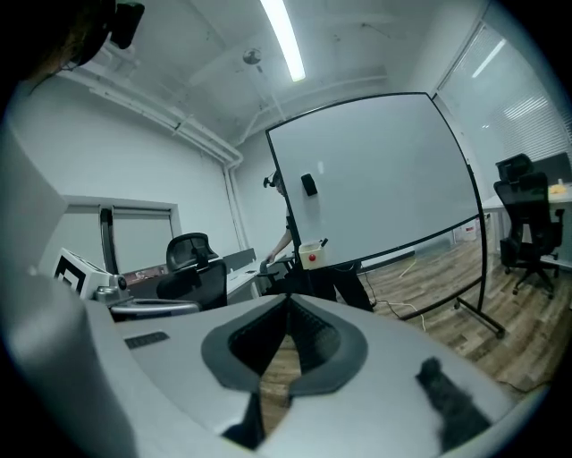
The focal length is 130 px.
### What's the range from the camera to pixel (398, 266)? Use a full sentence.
The z-distance from the camera to pixel (398, 266) is 1.94 metres.

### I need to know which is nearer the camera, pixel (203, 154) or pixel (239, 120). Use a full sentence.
When pixel (203, 154) and pixel (239, 120) are compared by distance to the camera, the closer is pixel (203, 154).

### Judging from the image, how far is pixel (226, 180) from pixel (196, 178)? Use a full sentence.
Pixel (226, 180) and pixel (196, 178) sit about 0.79 metres from each other.

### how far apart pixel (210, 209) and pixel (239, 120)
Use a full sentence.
The straight-line distance between pixel (210, 209) and pixel (239, 120) is 2.11 metres.

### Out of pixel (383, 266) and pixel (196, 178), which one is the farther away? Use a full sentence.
Of pixel (383, 266) and pixel (196, 178), the one with the larger depth is pixel (383, 266).

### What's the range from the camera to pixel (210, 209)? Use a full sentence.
Pixel (210, 209) sits 2.04 metres from the camera.

